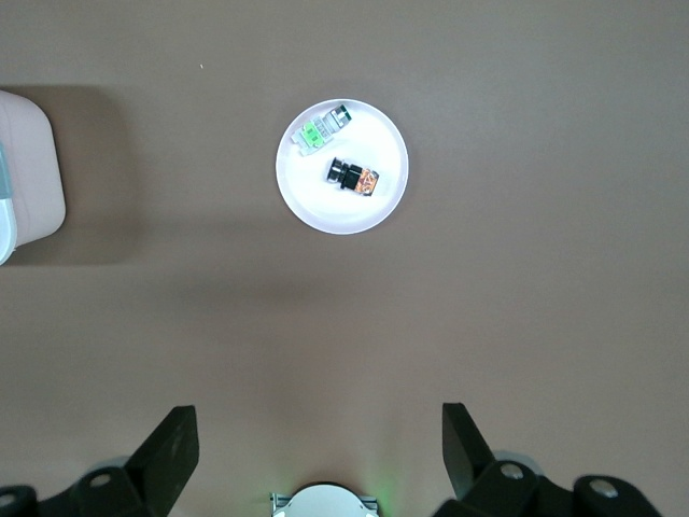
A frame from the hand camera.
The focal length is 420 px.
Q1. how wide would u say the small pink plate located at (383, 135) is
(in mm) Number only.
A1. 185

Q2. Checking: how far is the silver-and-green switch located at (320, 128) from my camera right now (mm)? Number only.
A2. 556

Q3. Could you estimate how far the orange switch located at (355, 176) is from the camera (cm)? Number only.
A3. 57.3

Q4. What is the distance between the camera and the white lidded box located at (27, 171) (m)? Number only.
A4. 0.516

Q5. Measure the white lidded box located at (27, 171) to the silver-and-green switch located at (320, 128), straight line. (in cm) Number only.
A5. 37.2

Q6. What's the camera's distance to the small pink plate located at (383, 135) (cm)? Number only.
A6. 57.8

